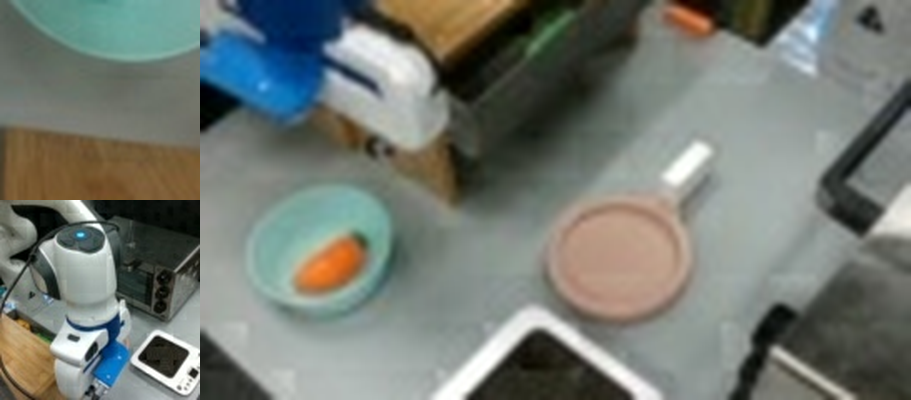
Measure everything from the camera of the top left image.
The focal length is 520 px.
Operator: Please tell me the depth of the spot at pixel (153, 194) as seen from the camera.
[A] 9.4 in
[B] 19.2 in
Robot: [A]
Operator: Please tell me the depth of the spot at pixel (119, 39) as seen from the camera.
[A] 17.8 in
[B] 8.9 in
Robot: [B]
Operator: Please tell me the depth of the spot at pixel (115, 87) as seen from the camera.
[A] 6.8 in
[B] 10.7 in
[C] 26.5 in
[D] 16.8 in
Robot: [B]
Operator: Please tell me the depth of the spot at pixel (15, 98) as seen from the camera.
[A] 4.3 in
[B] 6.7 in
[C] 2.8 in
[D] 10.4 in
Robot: [D]
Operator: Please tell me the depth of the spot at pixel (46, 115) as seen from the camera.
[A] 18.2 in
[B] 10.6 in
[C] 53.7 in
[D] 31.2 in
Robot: [B]
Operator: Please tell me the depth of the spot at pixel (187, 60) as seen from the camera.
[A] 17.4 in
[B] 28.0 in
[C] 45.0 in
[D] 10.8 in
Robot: [D]
